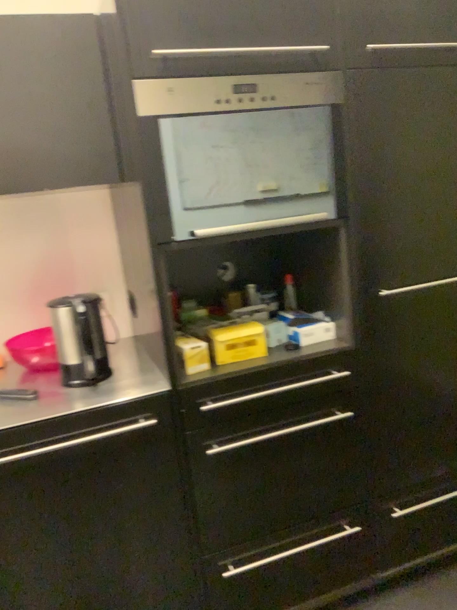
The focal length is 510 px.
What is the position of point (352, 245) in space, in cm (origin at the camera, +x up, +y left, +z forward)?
(15, -36, 148)

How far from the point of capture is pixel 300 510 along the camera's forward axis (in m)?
1.55

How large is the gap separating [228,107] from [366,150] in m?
0.41

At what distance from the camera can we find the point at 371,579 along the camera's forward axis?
169 cm

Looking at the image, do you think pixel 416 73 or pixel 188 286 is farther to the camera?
pixel 188 286

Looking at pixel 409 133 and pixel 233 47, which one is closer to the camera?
pixel 233 47

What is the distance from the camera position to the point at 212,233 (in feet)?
4.26

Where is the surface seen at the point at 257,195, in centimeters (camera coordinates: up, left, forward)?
(27, -8, 134)

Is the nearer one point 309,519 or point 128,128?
point 128,128

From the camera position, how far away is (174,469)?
4.53ft

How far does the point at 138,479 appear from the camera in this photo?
1348mm

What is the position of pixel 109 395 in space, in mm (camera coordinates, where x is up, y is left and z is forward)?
(-252, 306, 1326)

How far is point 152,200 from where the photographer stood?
1281 mm

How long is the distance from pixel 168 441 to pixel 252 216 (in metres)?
0.63

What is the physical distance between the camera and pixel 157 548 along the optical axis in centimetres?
140

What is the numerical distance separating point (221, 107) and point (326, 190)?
356 millimetres

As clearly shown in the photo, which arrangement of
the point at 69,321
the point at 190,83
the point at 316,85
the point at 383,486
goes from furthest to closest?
the point at 383,486 → the point at 69,321 → the point at 316,85 → the point at 190,83

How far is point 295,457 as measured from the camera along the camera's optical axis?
1.51 meters

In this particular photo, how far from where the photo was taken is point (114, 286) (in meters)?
1.84

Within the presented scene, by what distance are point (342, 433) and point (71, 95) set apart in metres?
1.24

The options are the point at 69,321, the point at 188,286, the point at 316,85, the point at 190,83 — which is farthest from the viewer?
the point at 188,286

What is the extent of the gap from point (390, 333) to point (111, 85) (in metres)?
1.08

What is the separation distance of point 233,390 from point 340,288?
18.3 inches
